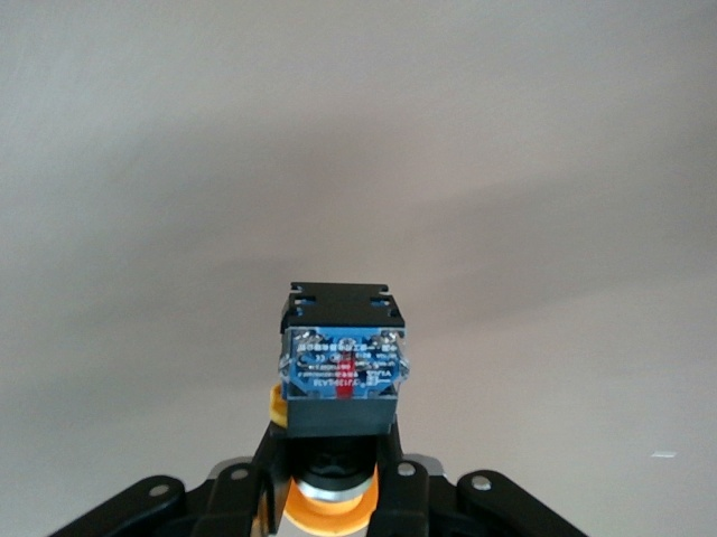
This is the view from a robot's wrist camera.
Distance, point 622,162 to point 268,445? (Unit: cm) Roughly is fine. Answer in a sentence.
The actual distance between point 622,162 and point 268,445 is close to 19 centimetres.

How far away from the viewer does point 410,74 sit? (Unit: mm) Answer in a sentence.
Point 410,74 appears at a camera distance of 184 millimetres.

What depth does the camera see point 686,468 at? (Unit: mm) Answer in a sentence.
The z-distance from the camera to point 686,468 is 298 millimetres.

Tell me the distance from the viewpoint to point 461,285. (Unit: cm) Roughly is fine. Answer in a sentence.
From the lens, point 461,285 is about 23 centimetres away.

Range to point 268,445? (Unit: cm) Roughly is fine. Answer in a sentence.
Point 268,445 has a depth from the camera of 13 centimetres.

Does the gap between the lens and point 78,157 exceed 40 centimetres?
No.

